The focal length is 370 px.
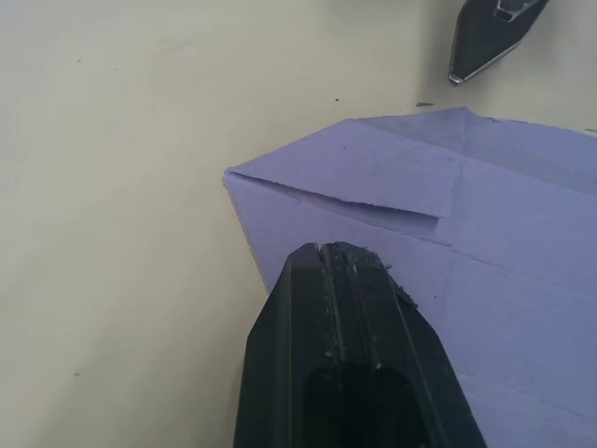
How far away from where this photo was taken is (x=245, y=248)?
0.111 metres

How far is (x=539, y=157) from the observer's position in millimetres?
116

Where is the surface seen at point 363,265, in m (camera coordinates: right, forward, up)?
(0.013, 0.074, -0.008)

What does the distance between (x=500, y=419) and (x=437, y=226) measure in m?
0.049

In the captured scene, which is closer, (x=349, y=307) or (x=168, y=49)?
(x=349, y=307)

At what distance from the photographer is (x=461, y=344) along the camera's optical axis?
0.090 metres

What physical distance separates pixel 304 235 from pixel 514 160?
0.235 ft

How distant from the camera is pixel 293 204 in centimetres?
10.8

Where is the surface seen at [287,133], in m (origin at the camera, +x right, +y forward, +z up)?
(-0.004, 0.130, 0.032)

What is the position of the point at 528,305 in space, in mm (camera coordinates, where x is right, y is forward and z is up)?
(60, 94, -21)

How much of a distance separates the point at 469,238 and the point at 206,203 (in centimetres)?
7.9

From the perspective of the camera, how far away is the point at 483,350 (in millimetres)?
90

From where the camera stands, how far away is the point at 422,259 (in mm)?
102

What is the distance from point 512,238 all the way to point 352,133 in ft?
0.186

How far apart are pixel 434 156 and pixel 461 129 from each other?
17 millimetres

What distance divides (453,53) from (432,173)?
0.049 m

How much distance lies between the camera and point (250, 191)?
4.24 inches

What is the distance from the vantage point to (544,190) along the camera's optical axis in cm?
10.9

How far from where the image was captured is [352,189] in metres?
0.110

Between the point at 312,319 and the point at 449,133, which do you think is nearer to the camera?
the point at 312,319

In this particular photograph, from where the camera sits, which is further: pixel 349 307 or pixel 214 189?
pixel 214 189
